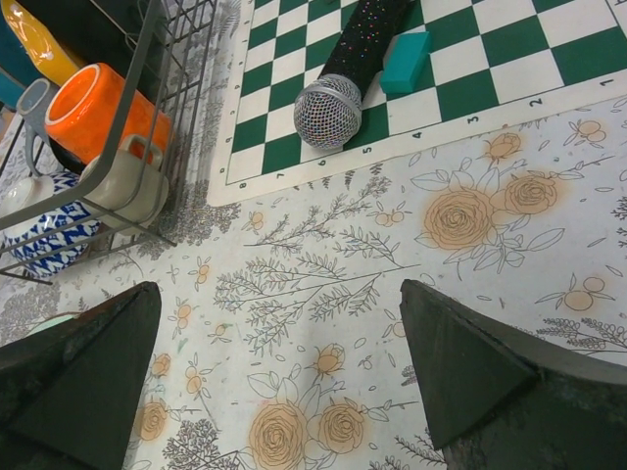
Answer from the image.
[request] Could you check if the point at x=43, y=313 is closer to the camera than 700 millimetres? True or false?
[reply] true
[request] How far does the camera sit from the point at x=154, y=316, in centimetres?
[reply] 14
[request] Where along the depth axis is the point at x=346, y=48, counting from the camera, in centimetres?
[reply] 33
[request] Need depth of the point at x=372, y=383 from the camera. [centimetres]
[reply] 24
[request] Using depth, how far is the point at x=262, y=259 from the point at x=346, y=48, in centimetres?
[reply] 18
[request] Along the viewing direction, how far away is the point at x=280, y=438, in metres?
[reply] 0.25
